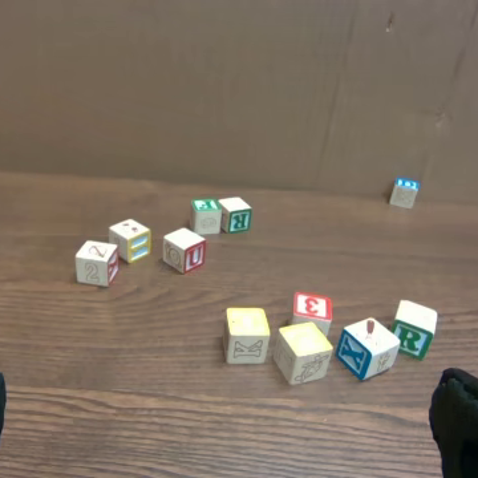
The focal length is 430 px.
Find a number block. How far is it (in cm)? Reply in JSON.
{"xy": [367, 352], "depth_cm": 31.1}
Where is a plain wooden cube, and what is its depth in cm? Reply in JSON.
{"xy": [246, 332], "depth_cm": 31.6}
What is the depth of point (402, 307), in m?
0.35
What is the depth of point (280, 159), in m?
0.61
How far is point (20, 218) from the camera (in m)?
0.50
